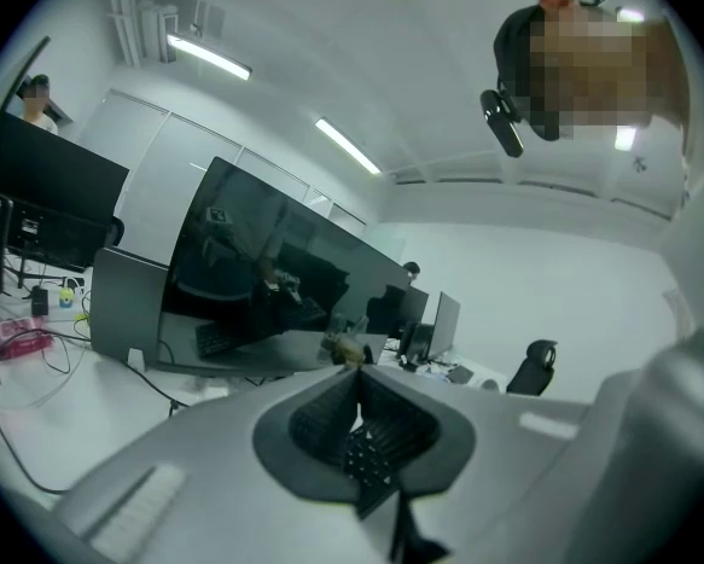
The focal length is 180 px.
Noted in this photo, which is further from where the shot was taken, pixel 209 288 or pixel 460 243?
pixel 460 243

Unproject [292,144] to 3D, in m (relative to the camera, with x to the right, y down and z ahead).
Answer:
(-0.939, -2.166, 2.370)

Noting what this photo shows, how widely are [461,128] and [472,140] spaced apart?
261mm

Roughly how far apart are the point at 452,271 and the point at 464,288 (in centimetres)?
31.9

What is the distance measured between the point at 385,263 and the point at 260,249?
34.5cm

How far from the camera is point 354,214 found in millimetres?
3450

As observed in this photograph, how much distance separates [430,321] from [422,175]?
2922mm

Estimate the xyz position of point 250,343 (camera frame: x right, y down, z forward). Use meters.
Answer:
(-0.197, 0.121, 0.320)

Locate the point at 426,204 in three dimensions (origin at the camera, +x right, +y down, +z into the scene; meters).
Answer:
(1.429, -1.473, 3.155)

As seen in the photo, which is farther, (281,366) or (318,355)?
(318,355)

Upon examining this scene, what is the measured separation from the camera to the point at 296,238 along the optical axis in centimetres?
33.2

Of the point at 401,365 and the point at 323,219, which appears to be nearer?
the point at 323,219

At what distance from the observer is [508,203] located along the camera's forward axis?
6.948 ft

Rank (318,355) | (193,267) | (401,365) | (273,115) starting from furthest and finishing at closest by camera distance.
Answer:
(273,115), (401,365), (318,355), (193,267)

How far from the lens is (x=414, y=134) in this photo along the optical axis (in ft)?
7.581

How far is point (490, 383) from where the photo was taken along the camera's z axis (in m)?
0.542

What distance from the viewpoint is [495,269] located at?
2086 millimetres

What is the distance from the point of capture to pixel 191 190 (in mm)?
1720

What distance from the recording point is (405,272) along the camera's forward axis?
60.0cm

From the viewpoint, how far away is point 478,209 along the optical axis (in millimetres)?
2441

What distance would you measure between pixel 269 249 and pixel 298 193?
2809mm

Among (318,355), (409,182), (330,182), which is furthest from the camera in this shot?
(409,182)

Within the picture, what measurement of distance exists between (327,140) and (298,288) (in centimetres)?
345.2
